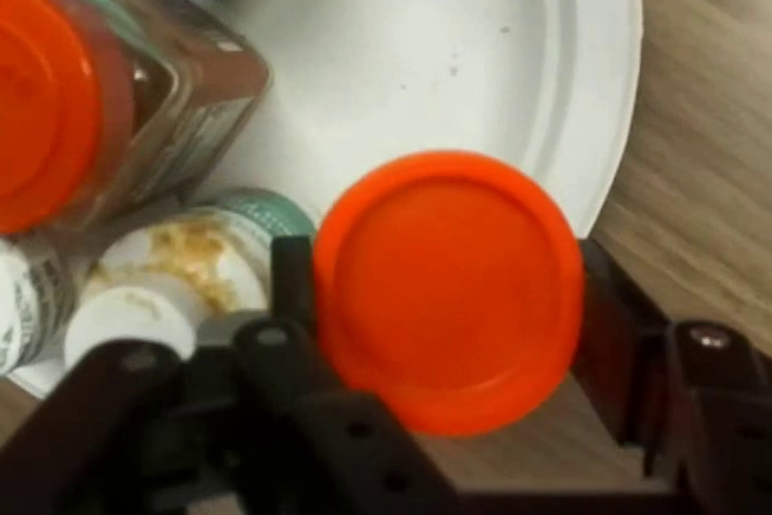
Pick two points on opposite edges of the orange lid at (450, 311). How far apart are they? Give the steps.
Actual size ≈ 5.1 cm
Edge pixels: (450, 151), (450, 435)
Apparent size = 435 − 151 = 284 px
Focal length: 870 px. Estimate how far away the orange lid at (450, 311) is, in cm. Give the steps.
Distance from the camera = focal length × actual size / apparent size = 870 × 5.1 / 284 = 15.6 cm
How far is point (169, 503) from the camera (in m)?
0.117
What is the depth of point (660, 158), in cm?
22.3
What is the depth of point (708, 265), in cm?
22.3
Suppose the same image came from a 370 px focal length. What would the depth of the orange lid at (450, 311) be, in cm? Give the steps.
Distance from the camera = focal length × actual size / apparent size = 370 × 5.1 / 284 = 6.6 cm
